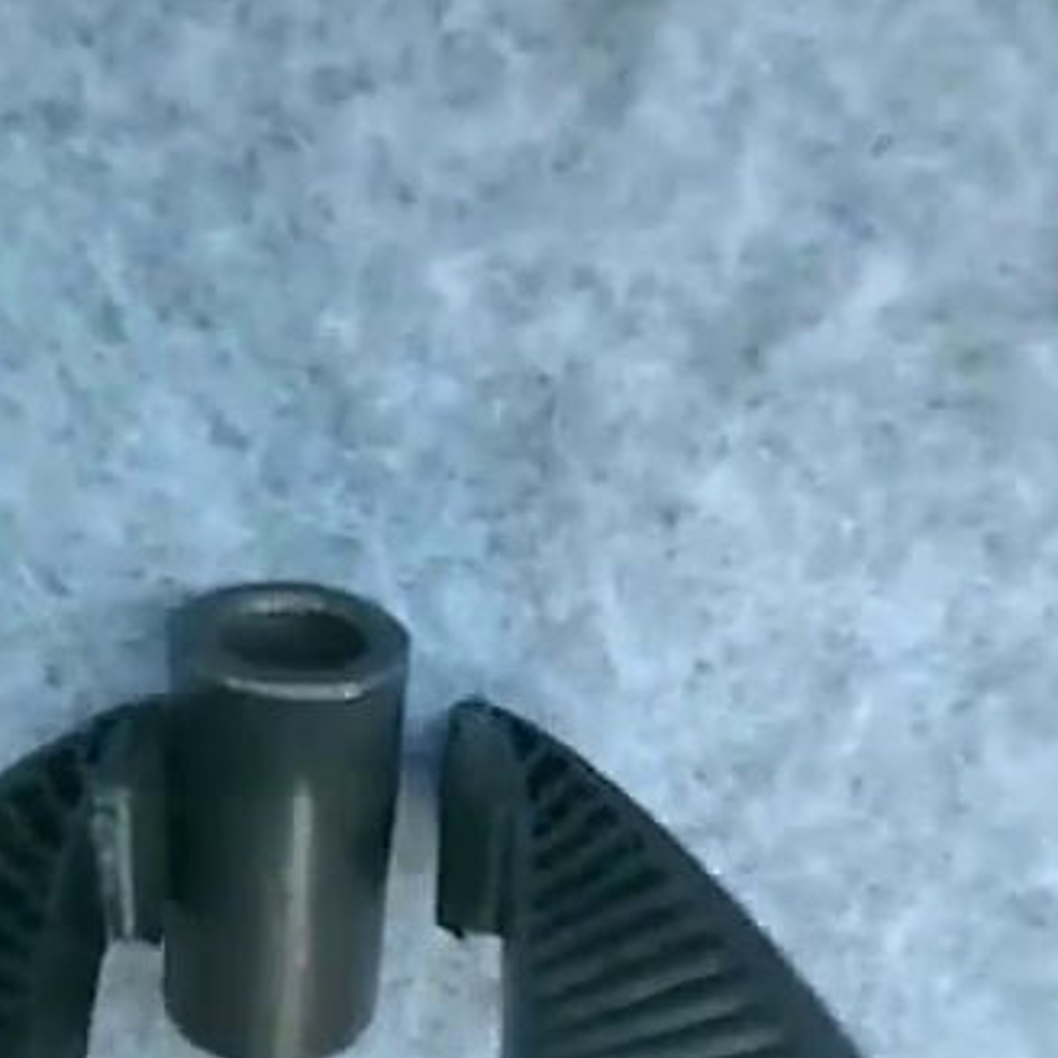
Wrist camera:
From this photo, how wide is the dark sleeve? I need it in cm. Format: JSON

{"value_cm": 2.2}

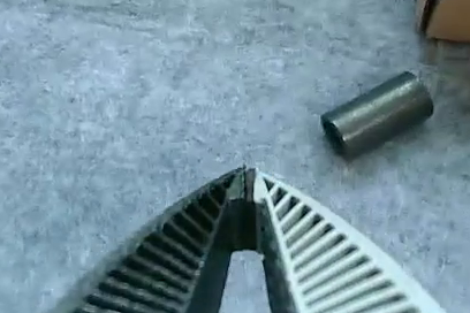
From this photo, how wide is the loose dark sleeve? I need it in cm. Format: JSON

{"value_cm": 1.6}

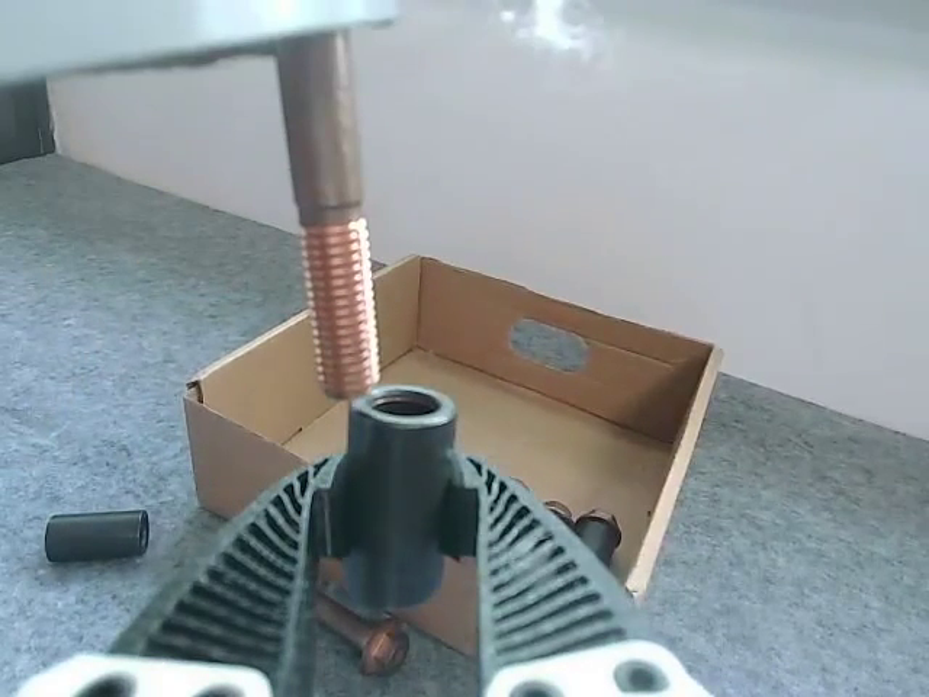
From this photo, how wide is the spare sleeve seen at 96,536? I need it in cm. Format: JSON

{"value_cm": 1.9}

